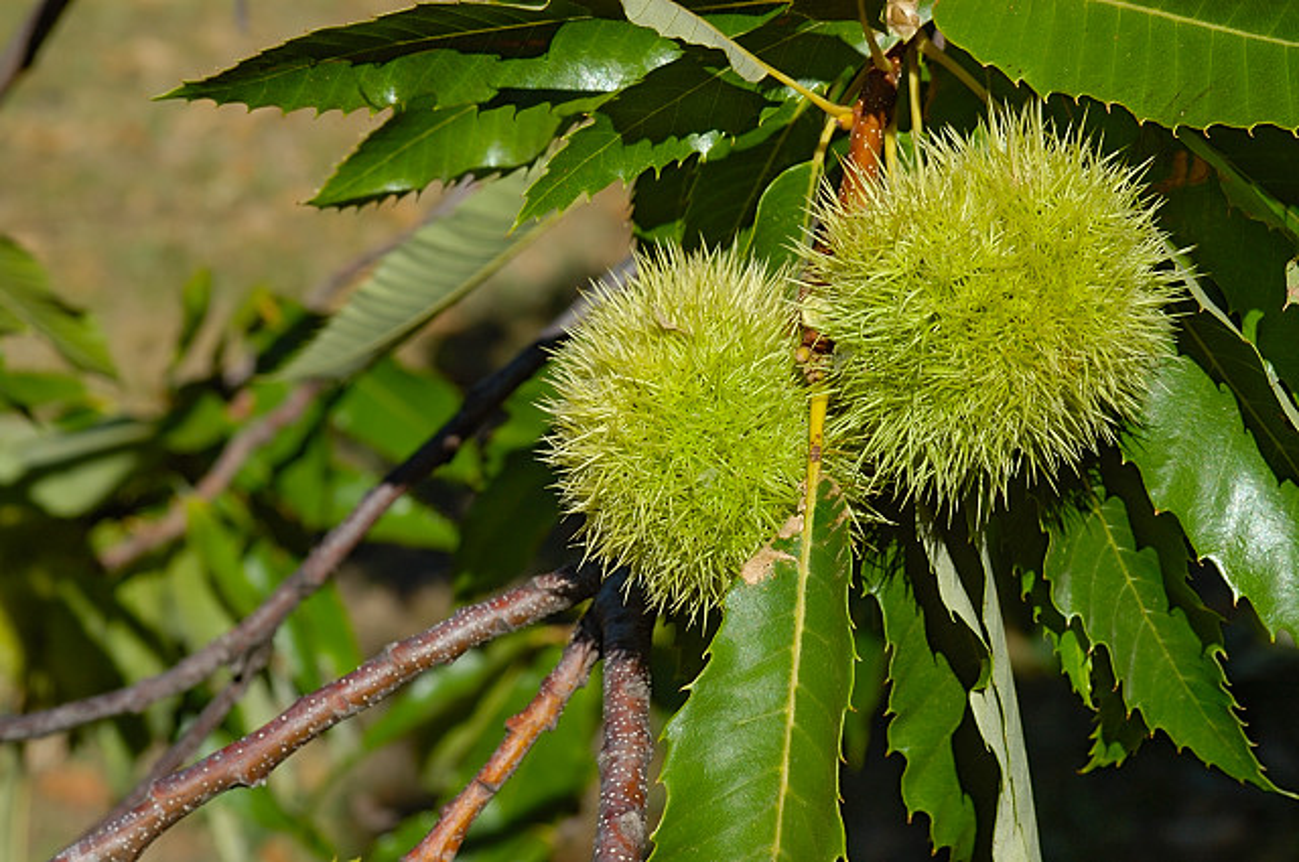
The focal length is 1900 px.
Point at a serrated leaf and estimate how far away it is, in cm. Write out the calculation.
Position in the image: (1147, 635)
Edges: (1070, 518), (1261, 785)
Apparent span = √((1261 − 1070)² + (785 − 518)²) = 328 px
Physical span ≈ 6.5 cm
Distance from the camera = focal length × physical span / apparent span = 1900 × 6.5 / 328 = 37.7 cm
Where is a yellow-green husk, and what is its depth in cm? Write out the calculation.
Position in the image: (989, 311)
Edges: (879, 485), (1090, 149)
Apparent span = √((1090 − 879)² + (485 − 149)²) = 397 px
Physical span ≈ 7.1 cm
Distance from the camera = focal length × physical span / apparent span = 1900 × 7.1 / 397 = 34.0 cm
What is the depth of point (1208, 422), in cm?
36.3
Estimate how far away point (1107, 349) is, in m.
0.336
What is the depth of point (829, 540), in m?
0.353
